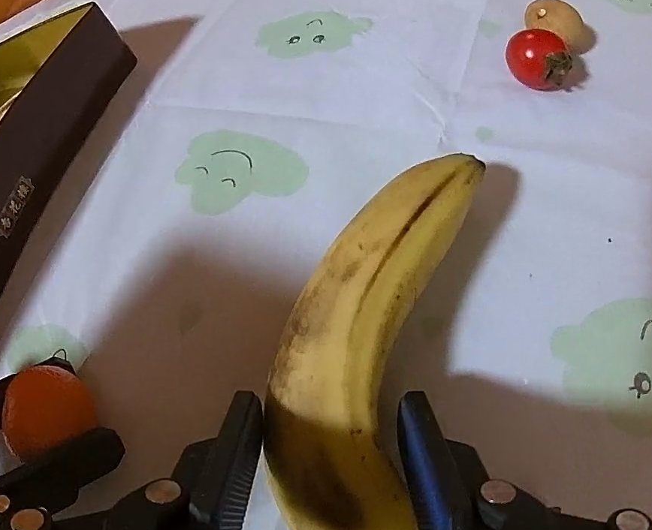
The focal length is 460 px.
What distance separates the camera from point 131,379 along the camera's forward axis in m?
0.163

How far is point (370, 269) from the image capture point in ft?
0.397

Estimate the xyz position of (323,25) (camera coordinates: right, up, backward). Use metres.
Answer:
(-0.002, 0.135, -0.235)

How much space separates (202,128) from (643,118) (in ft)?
0.675

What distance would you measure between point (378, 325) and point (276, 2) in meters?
0.237

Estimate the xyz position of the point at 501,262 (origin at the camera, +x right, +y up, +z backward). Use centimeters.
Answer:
(5.8, 0.1, -14.6)

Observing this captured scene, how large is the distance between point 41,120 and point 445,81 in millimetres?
212

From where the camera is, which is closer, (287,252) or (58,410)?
(58,410)

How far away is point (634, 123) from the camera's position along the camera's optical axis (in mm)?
154

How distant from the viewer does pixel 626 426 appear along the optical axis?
109mm

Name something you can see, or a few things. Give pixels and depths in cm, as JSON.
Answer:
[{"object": "tablecloth", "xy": [602, 223], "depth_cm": 14.1}, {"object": "tomato", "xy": [538, 59], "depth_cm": 16.0}, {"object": "banana", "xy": [354, 358], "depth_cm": 11.4}]

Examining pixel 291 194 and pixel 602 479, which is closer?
pixel 602 479

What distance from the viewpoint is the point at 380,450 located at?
109mm

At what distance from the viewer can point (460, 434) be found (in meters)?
0.124

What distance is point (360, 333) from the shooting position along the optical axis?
0.116 meters

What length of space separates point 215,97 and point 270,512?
0.199 m

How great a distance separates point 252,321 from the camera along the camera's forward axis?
6.33 inches

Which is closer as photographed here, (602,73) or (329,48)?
(602,73)
